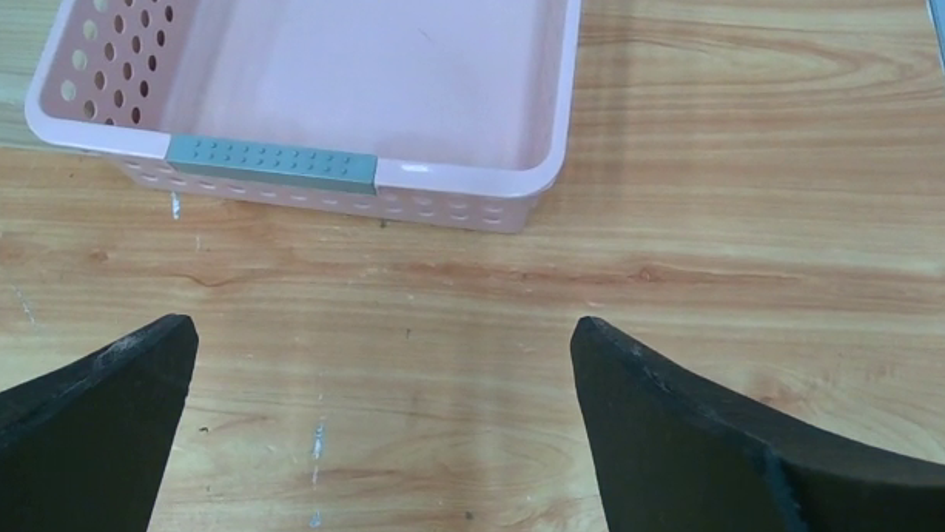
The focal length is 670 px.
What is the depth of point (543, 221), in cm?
31.1
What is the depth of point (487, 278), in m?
0.305
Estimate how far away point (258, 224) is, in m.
0.324
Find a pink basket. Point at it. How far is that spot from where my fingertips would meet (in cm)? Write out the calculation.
Where the fingertips would meet: pixel (382, 333), depth ~ 14.9 cm
Pink basket: pixel (312, 42), depth ~ 35.0 cm
Ahead = object depth - fingertip depth = 35.0 - 14.9 = 20.1 cm
Right of the fingertips ~ -4.5 cm
Down from the fingertips ~ -12.7 cm
Straight-line distance = sqrt(ahead**2 + right**2 + down**2) = sqrt(20.1**2 + (-4.5)**2 + (-12.7)**2) = 24.2 cm
